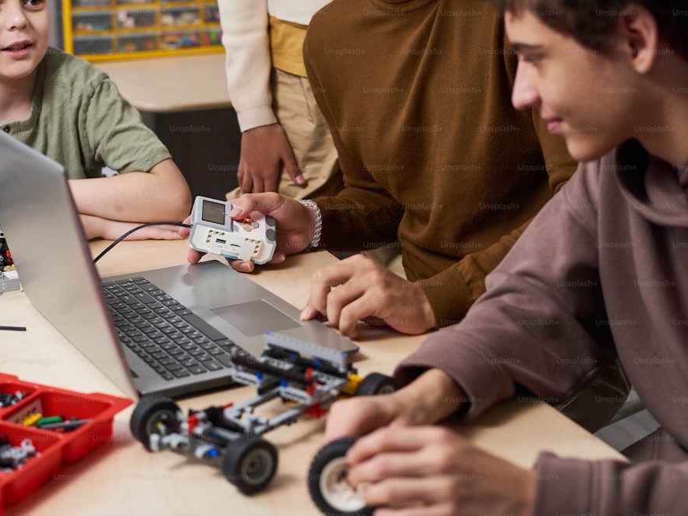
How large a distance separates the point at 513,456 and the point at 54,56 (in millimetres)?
1329

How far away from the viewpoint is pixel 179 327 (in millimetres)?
1013

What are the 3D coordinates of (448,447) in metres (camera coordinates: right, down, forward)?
(0.08, 0.15, 0.65)

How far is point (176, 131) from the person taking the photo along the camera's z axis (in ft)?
9.02

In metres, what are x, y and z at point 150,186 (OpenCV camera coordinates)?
(-0.36, -0.13, 1.51)

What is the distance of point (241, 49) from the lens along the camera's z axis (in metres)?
2.00

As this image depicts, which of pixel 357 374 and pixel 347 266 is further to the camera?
pixel 347 266

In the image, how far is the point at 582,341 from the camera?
3.07ft

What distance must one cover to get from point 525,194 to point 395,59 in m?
0.33

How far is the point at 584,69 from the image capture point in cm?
78

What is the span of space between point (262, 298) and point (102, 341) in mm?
310

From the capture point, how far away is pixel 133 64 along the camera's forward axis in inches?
117

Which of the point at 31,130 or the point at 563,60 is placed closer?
the point at 563,60

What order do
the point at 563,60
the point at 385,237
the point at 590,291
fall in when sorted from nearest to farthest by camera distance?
the point at 563,60, the point at 590,291, the point at 385,237

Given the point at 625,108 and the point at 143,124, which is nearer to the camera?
the point at 625,108

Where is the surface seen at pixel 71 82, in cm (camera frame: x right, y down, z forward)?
(-55, -36, 166)

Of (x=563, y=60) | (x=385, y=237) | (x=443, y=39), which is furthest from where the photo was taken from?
(x=385, y=237)

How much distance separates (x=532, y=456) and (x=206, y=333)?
420 mm

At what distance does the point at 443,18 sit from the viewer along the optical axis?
1354 mm

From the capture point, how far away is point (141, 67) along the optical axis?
2921mm

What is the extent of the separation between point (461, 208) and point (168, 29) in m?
1.98

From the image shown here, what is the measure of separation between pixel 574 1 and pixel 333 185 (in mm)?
1299

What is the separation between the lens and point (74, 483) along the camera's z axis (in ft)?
2.39
